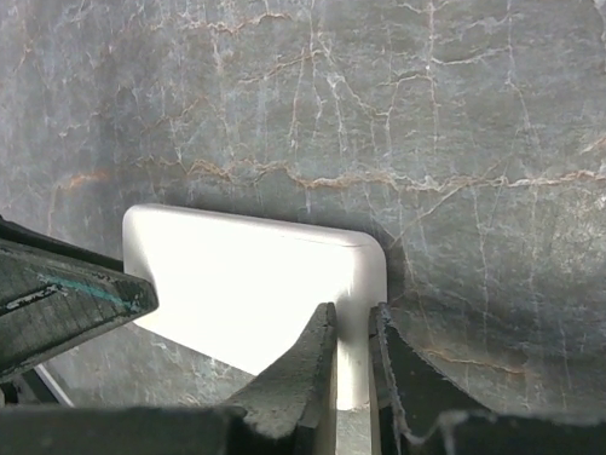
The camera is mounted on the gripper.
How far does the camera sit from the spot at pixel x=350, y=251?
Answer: 14.8 centimeters.
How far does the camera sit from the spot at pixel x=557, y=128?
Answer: 11.6 centimeters.
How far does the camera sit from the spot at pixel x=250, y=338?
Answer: 17.9 centimeters.
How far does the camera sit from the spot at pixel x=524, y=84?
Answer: 12.1 centimeters.
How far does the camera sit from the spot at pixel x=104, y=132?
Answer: 28.9 centimeters.
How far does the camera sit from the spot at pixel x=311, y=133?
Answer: 17.5 centimeters.
